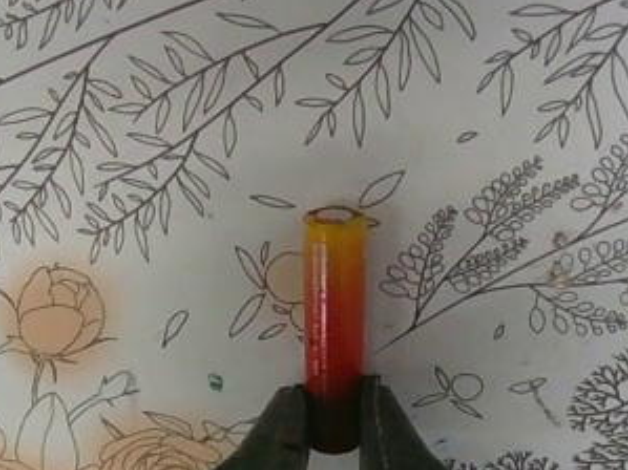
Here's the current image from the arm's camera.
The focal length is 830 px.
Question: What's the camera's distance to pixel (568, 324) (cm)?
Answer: approx. 14.0 centimeters

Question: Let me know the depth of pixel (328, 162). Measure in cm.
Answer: approx. 13.6 centimeters

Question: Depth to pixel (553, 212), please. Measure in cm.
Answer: approx. 13.4 centimeters

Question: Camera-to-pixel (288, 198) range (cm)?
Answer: approx. 13.9 centimeters

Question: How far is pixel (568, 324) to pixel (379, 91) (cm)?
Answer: approx. 5.1 centimeters

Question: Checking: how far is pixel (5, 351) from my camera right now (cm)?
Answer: approx. 15.5 centimeters

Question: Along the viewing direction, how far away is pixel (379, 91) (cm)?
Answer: approx. 13.1 centimeters

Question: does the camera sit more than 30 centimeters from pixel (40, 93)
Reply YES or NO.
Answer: NO

